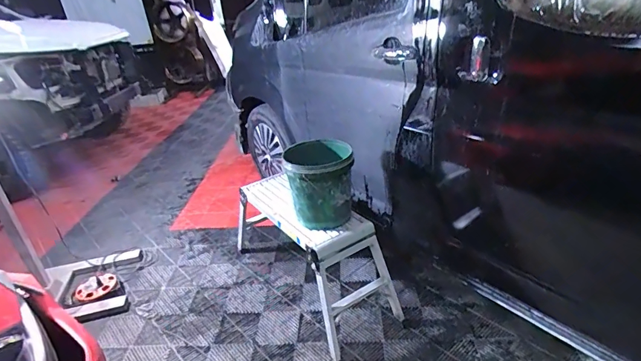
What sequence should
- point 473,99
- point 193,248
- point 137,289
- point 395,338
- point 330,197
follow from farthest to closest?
point 193,248 > point 137,289 > point 395,338 > point 330,197 > point 473,99

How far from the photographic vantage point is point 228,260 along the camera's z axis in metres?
2.464

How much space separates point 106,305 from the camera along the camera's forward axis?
219.2 centimetres

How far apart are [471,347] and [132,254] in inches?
82.31

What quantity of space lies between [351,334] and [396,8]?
1.412m

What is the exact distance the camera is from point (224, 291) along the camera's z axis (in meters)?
2.210

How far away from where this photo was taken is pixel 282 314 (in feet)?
6.659

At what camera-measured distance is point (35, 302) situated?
5.260 feet

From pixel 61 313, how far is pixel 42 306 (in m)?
0.116

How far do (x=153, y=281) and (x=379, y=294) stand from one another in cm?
135.0

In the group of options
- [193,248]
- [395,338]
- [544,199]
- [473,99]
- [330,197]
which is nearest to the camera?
[473,99]

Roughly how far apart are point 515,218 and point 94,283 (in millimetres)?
2332

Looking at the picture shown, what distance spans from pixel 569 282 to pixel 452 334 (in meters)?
0.737

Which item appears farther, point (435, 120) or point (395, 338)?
point (395, 338)

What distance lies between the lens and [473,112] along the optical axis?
4.916 ft

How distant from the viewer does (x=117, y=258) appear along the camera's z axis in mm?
2627

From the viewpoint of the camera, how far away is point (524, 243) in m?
2.119

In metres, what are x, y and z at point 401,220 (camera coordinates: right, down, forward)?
(0.408, 0.203, 2.045)

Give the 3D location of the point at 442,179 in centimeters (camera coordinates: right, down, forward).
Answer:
(59.7, -0.4, 197.1)

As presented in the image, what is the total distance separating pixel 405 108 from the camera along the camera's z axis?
166.5 cm

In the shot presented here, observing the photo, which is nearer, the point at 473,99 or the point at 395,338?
the point at 473,99

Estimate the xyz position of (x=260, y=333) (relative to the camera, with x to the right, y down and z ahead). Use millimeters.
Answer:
(-283, 726, 1924)

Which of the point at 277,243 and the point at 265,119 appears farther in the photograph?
the point at 265,119
